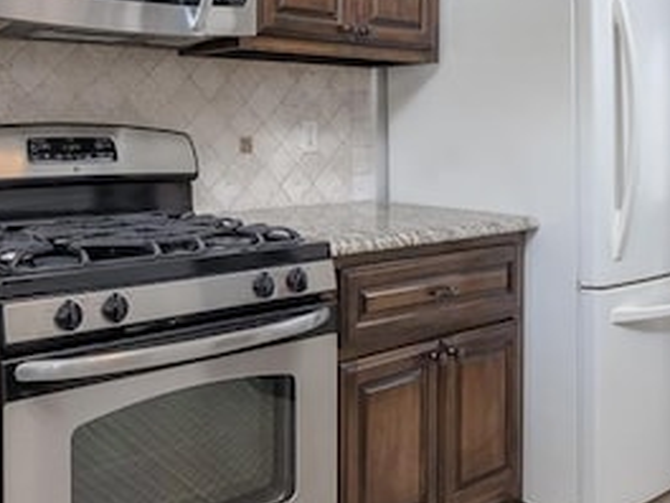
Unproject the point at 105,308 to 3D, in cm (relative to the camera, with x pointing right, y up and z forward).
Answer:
(-42, -10, 147)

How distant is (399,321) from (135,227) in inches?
28.3

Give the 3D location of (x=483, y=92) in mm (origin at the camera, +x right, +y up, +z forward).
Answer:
(448, 496, 2623)

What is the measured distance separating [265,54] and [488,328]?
1011mm

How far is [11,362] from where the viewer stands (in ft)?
4.52

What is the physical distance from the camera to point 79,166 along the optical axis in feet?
6.76

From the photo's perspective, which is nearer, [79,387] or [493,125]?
[79,387]

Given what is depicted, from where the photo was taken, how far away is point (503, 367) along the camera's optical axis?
2.52 metres

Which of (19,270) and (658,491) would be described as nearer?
(19,270)

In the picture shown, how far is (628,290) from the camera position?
2552 millimetres

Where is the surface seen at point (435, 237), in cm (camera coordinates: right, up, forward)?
(25, 4, 221)

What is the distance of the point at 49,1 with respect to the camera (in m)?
1.67

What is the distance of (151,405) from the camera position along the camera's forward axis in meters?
1.61

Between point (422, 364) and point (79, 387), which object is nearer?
point (79, 387)

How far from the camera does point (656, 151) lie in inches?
102

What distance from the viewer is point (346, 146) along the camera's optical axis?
2.88 meters

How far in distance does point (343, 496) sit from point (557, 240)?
98 cm

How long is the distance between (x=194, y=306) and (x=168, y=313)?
6cm

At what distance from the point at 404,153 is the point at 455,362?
845mm

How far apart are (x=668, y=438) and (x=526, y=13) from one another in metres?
1.39

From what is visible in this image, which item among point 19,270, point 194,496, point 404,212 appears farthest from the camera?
point 404,212

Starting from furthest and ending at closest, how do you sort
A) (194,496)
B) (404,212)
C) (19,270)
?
(404,212) → (194,496) → (19,270)

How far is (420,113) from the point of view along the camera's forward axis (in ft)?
9.25
